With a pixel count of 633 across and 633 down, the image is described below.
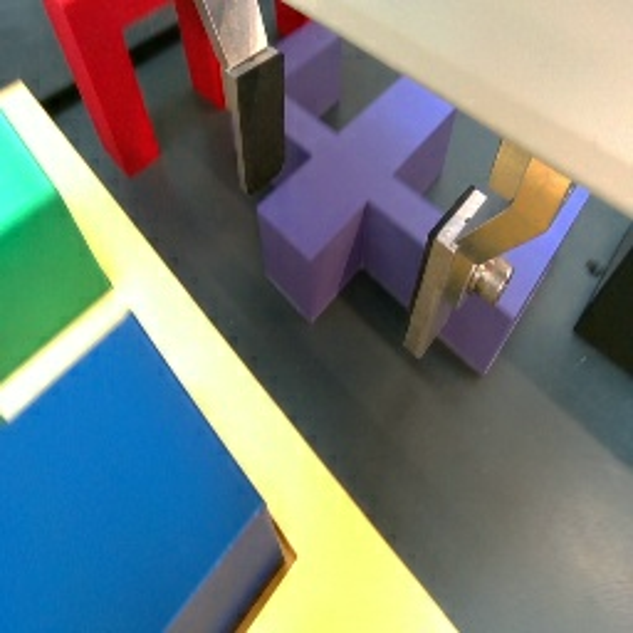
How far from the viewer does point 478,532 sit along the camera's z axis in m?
0.128

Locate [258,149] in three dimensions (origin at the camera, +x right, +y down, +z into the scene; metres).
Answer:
(-0.021, -0.053, 0.161)

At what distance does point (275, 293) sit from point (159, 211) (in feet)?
0.241

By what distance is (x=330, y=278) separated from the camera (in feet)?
0.524

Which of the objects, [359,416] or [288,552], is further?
[359,416]

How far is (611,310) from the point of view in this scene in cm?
14.3

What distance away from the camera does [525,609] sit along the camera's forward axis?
118 millimetres

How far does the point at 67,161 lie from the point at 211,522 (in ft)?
0.394

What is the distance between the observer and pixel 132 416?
0.061m

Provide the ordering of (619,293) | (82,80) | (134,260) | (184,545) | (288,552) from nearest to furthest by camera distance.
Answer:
1. (184,545)
2. (288,552)
3. (134,260)
4. (619,293)
5. (82,80)

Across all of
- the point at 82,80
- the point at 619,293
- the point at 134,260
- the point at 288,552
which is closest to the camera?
the point at 288,552

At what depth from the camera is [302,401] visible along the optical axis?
0.491 feet

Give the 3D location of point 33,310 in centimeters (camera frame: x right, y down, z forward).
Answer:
(-6.6, -0.2, 9.2)

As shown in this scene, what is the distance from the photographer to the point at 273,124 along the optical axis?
160 millimetres

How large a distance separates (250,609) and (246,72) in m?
0.133

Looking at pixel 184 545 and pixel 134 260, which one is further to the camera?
pixel 134 260

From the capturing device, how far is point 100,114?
0.628 ft

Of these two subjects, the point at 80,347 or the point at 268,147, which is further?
the point at 268,147

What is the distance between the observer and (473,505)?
0.132 meters

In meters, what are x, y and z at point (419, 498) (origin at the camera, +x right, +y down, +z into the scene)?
(0.038, 0.046, 0.133)

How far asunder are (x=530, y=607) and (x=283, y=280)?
0.122 m

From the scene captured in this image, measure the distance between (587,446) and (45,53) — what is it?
0.311 m

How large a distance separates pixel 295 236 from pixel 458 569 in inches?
4.01
